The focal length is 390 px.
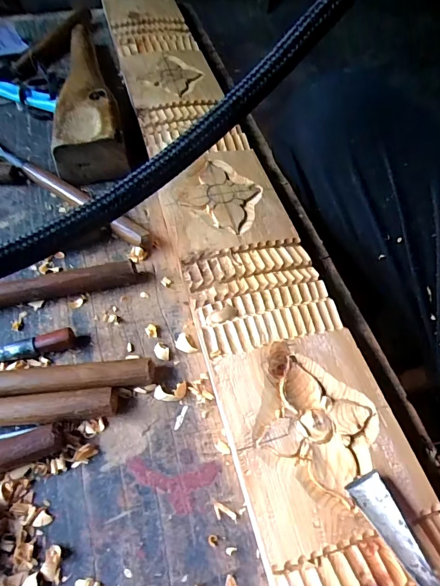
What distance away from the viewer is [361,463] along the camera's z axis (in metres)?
0.218

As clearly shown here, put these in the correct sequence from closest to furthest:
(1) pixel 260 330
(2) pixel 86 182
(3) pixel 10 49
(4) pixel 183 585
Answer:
1. (4) pixel 183 585
2. (1) pixel 260 330
3. (2) pixel 86 182
4. (3) pixel 10 49

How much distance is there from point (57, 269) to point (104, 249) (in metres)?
0.041

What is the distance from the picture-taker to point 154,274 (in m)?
0.320

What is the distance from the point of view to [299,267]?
299 millimetres

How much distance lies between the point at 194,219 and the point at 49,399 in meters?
0.171

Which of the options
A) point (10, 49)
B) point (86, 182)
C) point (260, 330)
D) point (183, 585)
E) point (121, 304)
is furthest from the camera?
point (10, 49)

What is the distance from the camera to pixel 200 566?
0.213 m

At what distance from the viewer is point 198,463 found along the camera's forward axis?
242 millimetres

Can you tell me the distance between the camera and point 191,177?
1.134 ft

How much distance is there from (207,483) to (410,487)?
4.53 inches

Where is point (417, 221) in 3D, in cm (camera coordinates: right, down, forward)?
(17.7, -6.4, 34.7)

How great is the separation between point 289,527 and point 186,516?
0.062m

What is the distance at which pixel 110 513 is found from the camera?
0.226 m

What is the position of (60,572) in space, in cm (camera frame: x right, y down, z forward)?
(-8.6, 15.1, 21.0)

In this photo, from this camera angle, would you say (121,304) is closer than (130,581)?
No

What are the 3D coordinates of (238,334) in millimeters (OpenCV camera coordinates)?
(12, 28, 263)

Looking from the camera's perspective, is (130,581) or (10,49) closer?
(130,581)

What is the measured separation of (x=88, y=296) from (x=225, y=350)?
0.122 meters

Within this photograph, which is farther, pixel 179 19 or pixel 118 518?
pixel 179 19

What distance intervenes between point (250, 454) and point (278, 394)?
1.58 inches

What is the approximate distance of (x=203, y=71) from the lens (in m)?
0.452

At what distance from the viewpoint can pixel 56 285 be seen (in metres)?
0.293
